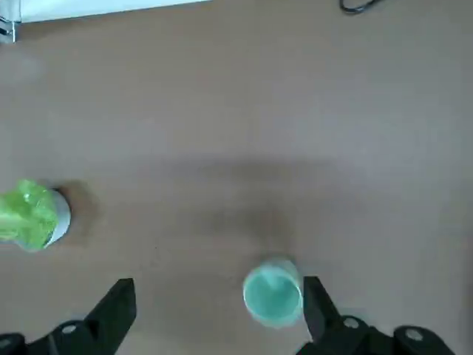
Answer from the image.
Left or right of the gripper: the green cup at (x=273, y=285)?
right
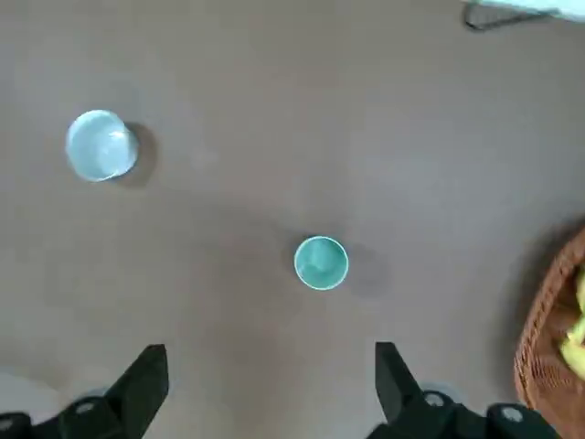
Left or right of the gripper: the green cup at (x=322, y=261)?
right
